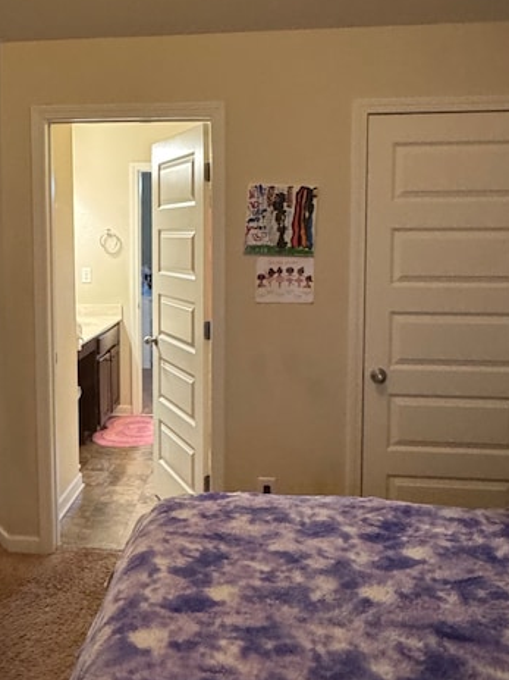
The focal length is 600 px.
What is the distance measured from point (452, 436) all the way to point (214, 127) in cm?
175

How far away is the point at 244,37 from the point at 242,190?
666 mm

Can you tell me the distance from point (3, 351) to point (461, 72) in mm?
2431

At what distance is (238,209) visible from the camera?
2.69 metres

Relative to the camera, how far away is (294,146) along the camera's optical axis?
104 inches

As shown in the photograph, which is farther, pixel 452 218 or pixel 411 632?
pixel 452 218

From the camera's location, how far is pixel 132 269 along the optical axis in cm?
487

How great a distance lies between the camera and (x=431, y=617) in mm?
1475

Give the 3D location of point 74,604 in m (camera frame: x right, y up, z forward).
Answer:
(-0.77, -1.10, 2.59)

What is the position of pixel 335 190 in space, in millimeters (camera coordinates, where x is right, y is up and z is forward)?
(348, 675, 2692)

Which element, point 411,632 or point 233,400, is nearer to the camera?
point 411,632

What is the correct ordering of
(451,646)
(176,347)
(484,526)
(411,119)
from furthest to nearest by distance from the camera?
(176,347) > (411,119) > (484,526) > (451,646)

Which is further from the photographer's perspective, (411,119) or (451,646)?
(411,119)

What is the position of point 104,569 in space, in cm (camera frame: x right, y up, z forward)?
(-71, -105, 286)

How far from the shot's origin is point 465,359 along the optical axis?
9.32ft

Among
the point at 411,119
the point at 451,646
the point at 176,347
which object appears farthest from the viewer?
the point at 176,347

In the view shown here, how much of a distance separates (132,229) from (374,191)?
2585mm

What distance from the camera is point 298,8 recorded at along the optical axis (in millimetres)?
2447

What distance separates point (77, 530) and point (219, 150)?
210cm

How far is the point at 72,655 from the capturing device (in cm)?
228

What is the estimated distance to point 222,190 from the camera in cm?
267

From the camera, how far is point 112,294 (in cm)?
498

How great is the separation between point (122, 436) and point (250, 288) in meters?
2.31
